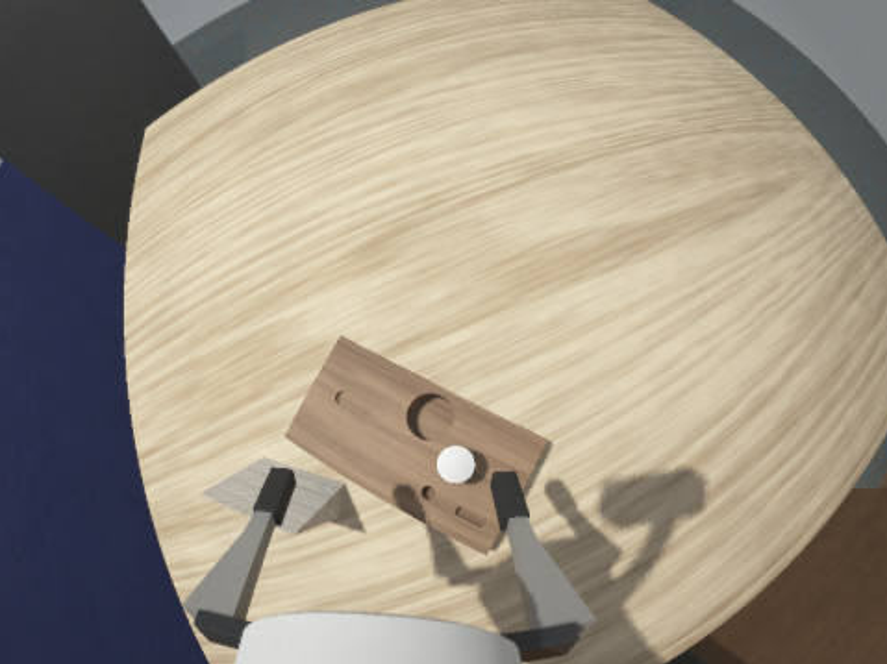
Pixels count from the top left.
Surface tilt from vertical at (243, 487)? approx. 21°
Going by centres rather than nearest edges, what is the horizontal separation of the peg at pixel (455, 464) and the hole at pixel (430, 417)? approx. 3.3 centimetres
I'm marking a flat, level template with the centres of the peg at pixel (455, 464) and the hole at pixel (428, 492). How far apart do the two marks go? approx. 2.5 centimetres
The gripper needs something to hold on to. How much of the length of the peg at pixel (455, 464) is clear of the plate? approx. 2.1 centimetres
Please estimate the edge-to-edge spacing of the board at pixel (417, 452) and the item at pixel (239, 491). approx. 0.7 centimetres
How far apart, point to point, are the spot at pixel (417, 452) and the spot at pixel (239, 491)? approx. 11.4 centimetres
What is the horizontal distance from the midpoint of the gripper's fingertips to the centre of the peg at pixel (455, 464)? approx. 2.2 centimetres
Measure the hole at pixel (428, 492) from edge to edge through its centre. approx. 0.9 centimetres
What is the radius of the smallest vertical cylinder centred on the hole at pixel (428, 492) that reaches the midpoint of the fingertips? approx. 1.4 centimetres
